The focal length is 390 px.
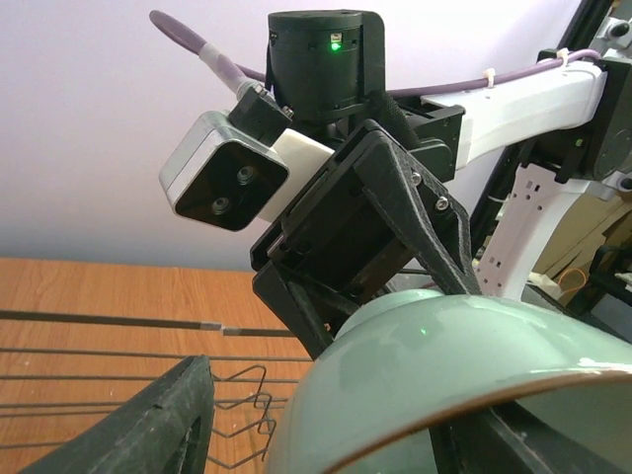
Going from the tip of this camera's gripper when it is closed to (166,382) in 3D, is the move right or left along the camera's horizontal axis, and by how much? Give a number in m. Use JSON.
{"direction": "left", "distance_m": 0.030}

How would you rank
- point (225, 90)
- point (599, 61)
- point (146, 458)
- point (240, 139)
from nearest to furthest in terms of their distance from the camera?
1. point (146, 458)
2. point (240, 139)
3. point (599, 61)
4. point (225, 90)

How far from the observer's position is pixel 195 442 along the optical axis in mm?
84

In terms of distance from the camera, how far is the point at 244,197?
171 millimetres

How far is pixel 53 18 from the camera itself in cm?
48.7

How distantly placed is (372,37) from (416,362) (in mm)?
215

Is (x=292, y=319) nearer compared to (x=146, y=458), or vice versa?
(x=146, y=458)

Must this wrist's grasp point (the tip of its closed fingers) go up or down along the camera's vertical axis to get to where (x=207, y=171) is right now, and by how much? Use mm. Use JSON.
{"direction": "up", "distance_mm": 62}

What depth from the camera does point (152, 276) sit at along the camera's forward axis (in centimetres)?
60.9

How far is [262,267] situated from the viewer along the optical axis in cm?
19.5

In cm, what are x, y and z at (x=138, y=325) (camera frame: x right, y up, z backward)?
(-23.0, -11.5, -50.8)

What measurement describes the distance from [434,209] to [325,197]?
5.1 centimetres

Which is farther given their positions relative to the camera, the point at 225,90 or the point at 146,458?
the point at 225,90

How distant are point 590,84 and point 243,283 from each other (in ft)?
1.76

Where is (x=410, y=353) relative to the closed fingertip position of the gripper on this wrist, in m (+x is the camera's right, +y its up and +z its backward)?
(0.019, 0.011, 0.015)

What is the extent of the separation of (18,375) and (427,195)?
44.6 cm

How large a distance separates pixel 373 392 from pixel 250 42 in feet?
1.96

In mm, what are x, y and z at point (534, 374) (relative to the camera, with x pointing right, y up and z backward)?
(36, -22, -62)

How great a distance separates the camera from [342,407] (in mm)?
77

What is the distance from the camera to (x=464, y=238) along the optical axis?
6.92 inches

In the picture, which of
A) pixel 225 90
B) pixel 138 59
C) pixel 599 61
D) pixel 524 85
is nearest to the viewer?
pixel 524 85

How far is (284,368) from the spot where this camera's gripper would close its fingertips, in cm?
45.0

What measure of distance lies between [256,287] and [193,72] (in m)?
0.48

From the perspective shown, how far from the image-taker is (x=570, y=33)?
0.73 m

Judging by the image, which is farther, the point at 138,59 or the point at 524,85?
the point at 138,59

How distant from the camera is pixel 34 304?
19.08 inches

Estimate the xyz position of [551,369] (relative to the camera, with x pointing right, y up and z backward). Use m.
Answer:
(0.039, -0.021, -0.062)
